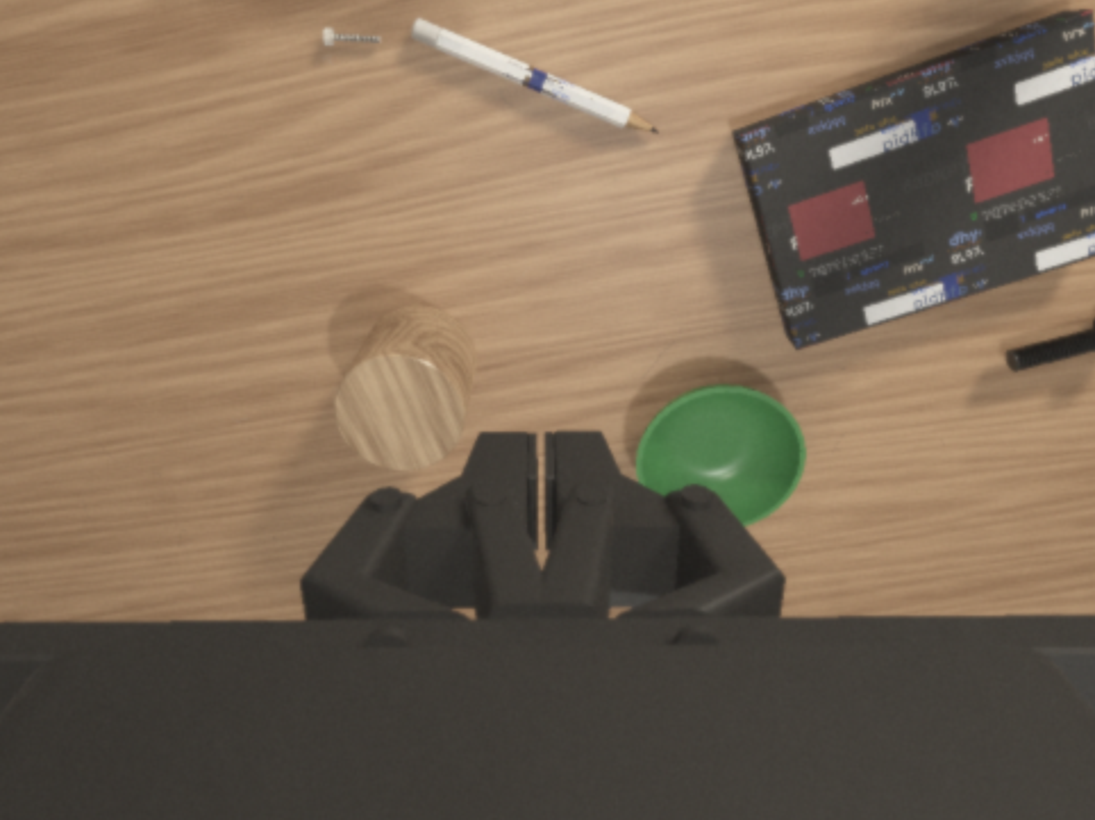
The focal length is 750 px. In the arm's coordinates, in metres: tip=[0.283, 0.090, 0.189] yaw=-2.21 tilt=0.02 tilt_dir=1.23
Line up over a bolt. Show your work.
Bolt: at (348, 37)
Going straight down, the gripper lands at: (546, 186)
Gap right in the image: about -0.088 m
Gap up in the image: about 0.068 m
Image right, in the arm's axes = (cos(yaw), sin(yaw)) = (cos(-2.21), sin(-2.21)) = (-0.597, -0.803)
Image up, in the arm's axes = (-sin(yaw), cos(yaw)) = (0.803, -0.597)
Move = gap right * image right + gap up * image up = -0.088 * (-0.597, -0.803) + 0.068 * (0.803, -0.597) = (0.107, 0.030) m
Target = tip + move = (0.283, 0.090) + (0.107, 0.030) = (0.390, 0.120) m
Distance to move = sqrt(0.107^2 + 0.030^2) = 0.111 m
Lined up already (within 0.02 m)? 0.111 >= 0.02, so no
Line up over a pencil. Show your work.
Pencil: at (528, 76)
Going straight down, the gripper lands at: (546, 186)
Gap right in the image: about -0.008 m
Gap up in the image: about 0.051 m
Image right, in the arm's axes = (cos(yaw), sin(yaw)) = (cos(-2.21), sin(-2.21)) = (-0.597, -0.803)
Image up, in the arm's axes = (-sin(yaw), cos(yaw)) = (0.803, -0.597)
Move = gap right * image right + gap up * image up = -0.008 * (-0.597, -0.803) + 0.051 * (0.803, -0.597) = (0.046, -0.024) m
Target = tip + move = (0.283, 0.090) + (0.046, -0.024) = (0.329, 0.066) m
Distance to move = sqrt(0.046^2 + (-0.024)^2) = 0.052 m
Lined up already (within 0.02 m)? 0.052 >= 0.02, so no
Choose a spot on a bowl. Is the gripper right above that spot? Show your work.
Bowl: at (725, 448)
Going straight down, the gripper lands at: (546, 186)
Gap right in the image: about 0.098 m
Gap up in the image: about -0.142 m
Image right, in the arm's axes = (cos(yaw), sin(yaw)) = (cos(-2.21), sin(-2.21)) = (-0.597, -0.803)
Image up, in the arm's axes = (-sin(yaw), cos(yaw)) = (0.803, -0.597)
Move = gap right * image right + gap up * image up = 0.098 * (-0.597, -0.803) + (-0.142) * (0.803, -0.597) = (-0.173, 0.006) m
Target = tip + move = (0.283, 0.090) + (-0.173, 0.006) = (0.110, 0.096) m
Distance to move = sqrt((-0.173)^2 + 0.006^2) = 0.173 m
Lined up (within 0.02 m)? 0.173 >= 0.02, so no
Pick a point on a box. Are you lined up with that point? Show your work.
Box: at (932, 180)
Going straight down, the gripper lands at: (546, 186)
Gap right in the image: about 0.173 m
Gap up in the image: about 0.007 m
Image right, in the arm's axes = (cos(yaw), sin(yaw)) = (cos(-2.21), sin(-2.21)) = (-0.597, -0.803)
Image up, in the arm's axes = (-sin(yaw), cos(yaw)) = (0.803, -0.597)
Move = gap right * image right + gap up * image up = 0.173 * (-0.597, -0.803) + 0.007 * (0.803, -0.597) = (-0.098, -0.143) m
Target = tip + move = (0.283, 0.090) + (-0.098, -0.143) = (0.185, -0.053) m
Distance to move = sqrt((-0.098)^2 + (-0.143)^2) = 0.173 m
Lined up (within 0.02 m)? 0.173 >= 0.02, so no
